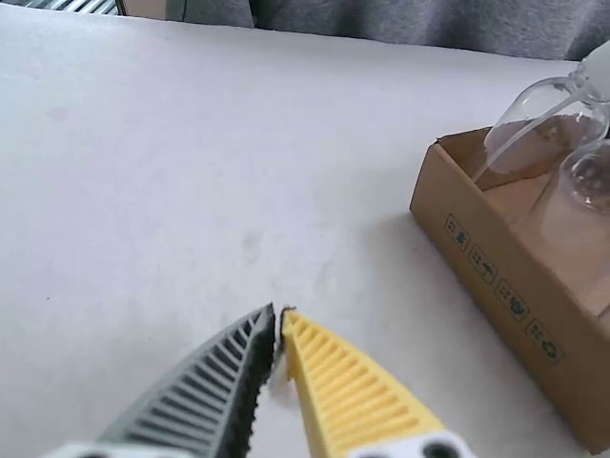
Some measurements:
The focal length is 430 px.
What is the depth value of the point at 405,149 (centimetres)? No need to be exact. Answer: 30 centimetres
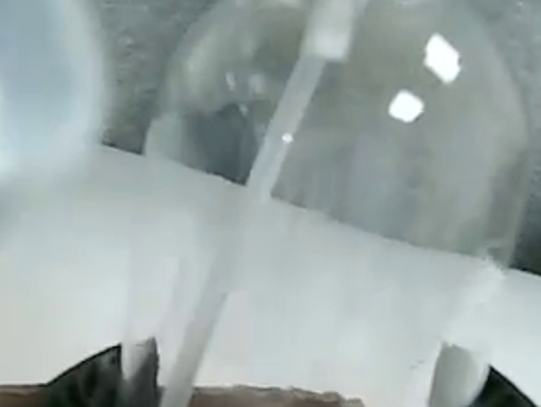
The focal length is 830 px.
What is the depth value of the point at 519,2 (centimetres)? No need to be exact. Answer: 25 centimetres
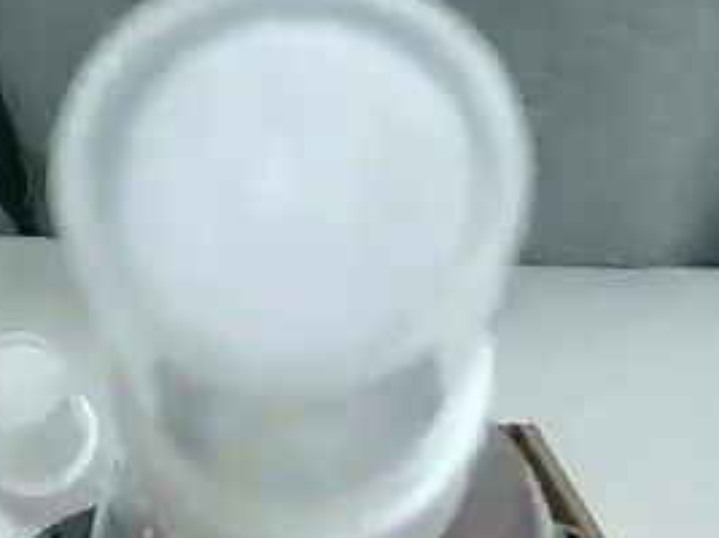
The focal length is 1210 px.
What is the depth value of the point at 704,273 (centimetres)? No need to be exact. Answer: 49 centimetres
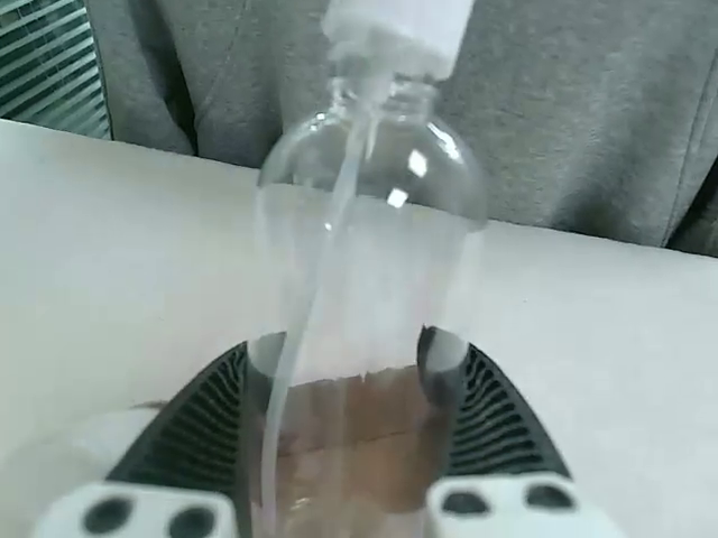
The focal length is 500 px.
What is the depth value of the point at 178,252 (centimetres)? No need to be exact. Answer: 33 centimetres
